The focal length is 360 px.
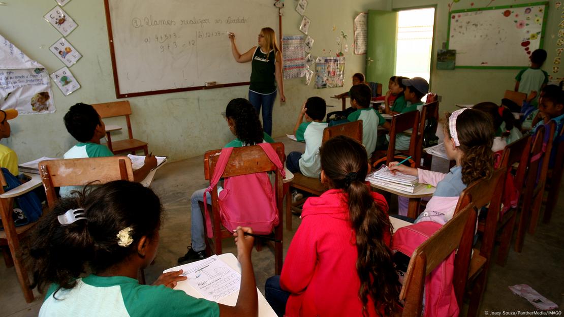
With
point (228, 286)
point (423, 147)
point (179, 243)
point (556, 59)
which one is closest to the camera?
point (228, 286)

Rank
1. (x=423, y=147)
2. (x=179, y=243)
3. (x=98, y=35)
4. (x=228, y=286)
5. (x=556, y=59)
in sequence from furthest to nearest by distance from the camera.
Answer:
(x=556, y=59) > (x=98, y=35) > (x=423, y=147) > (x=179, y=243) > (x=228, y=286)

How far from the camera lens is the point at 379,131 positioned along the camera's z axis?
350cm

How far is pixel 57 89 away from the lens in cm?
361

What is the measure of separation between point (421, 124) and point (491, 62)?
3840mm

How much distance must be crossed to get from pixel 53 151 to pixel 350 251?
12.1ft

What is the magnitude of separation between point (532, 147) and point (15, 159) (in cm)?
301

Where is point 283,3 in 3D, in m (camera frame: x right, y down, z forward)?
(0.02, -2.22, 5.22)

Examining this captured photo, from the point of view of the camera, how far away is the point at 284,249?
2.55 m

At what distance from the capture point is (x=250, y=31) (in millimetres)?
4906

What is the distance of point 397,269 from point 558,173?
225 centimetres

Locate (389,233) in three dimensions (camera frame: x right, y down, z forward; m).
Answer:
(0.36, 0.25, 1.21)

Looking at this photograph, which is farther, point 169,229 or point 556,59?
point 556,59

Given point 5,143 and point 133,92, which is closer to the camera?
point 5,143

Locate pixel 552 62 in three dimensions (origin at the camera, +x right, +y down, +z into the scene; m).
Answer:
(3.91, -1.38, 5.25)

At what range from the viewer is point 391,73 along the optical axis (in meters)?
6.89

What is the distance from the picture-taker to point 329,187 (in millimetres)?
1289

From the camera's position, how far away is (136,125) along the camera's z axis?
418 centimetres

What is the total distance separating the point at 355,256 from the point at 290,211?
170 cm

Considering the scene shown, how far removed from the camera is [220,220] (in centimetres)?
194

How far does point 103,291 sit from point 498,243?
8.56ft

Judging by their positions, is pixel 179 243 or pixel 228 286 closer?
pixel 228 286

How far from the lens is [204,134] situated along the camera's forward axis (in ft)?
15.8
